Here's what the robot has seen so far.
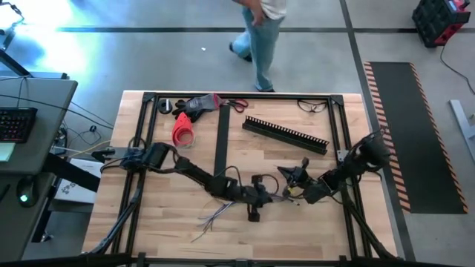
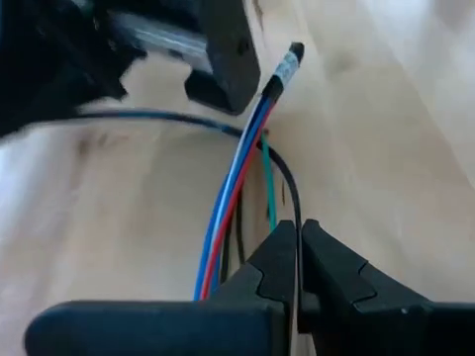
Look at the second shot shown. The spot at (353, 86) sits 18.0 centimetres from the camera.
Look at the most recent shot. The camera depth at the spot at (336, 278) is 6.5 centimetres.
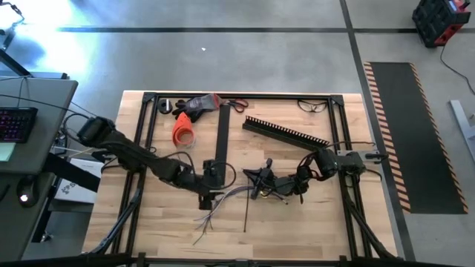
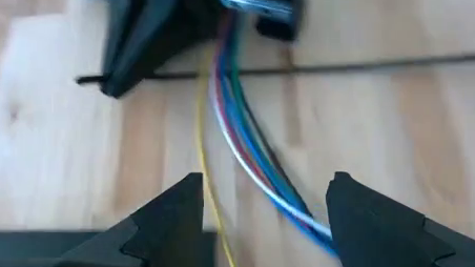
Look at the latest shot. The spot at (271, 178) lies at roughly 19.8 centimetres from the camera.
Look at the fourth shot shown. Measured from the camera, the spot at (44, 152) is 22.1 centimetres away.
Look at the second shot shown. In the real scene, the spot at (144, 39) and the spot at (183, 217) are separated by 7.2 centimetres, point to point.
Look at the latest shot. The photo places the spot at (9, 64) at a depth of 25.0 centimetres.
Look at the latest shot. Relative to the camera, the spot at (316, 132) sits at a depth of 20.7 centimetres.
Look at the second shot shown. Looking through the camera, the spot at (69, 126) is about 19.5 centimetres away.
